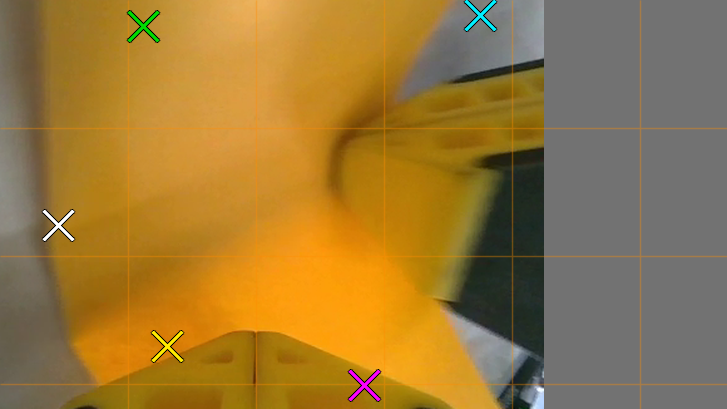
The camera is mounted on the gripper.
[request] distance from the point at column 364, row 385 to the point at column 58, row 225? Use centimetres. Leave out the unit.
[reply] 5.1
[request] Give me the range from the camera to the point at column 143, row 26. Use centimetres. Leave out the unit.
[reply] 7.3
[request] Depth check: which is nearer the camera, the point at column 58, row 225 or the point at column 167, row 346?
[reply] point at column 58, row 225
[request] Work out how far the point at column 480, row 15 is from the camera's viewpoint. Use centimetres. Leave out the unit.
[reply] 15.9
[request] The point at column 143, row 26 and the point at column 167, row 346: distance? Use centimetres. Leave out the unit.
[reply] 6.1
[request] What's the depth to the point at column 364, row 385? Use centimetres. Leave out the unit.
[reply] 7.3
